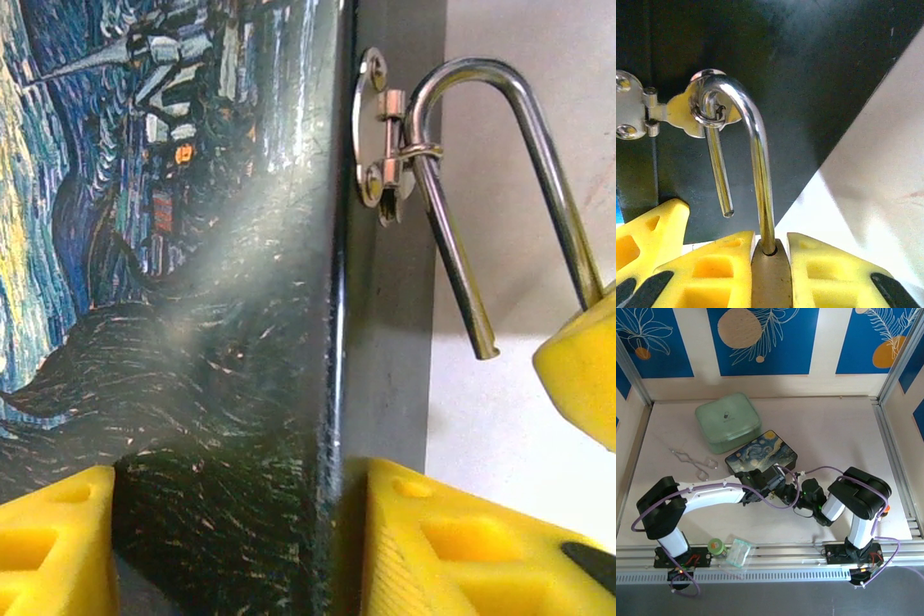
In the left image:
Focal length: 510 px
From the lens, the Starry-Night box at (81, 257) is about 9 cm away.
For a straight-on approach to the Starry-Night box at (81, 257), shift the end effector 3 cm left and 4 cm up.
